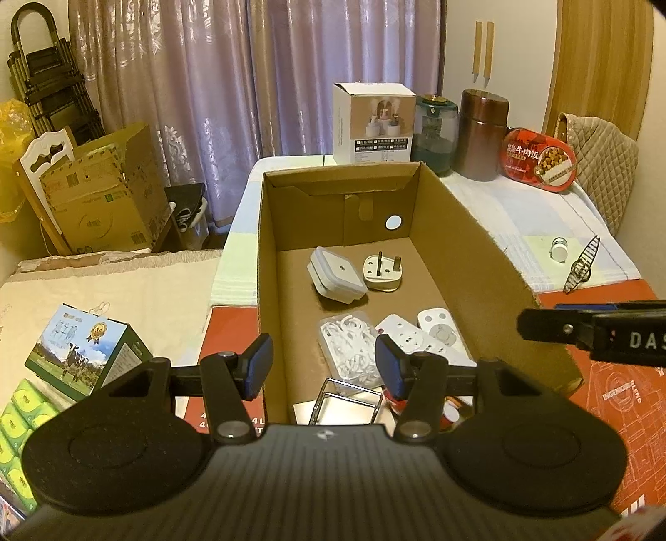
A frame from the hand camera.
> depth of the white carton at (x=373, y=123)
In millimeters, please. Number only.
526
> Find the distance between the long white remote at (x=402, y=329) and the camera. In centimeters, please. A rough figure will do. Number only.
33
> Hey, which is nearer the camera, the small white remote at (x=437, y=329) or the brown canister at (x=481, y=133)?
small white remote
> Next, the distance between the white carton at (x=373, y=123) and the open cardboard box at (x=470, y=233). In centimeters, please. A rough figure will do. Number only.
33
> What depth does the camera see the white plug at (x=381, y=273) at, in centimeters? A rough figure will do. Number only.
39
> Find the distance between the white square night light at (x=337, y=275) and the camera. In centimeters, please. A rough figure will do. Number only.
34
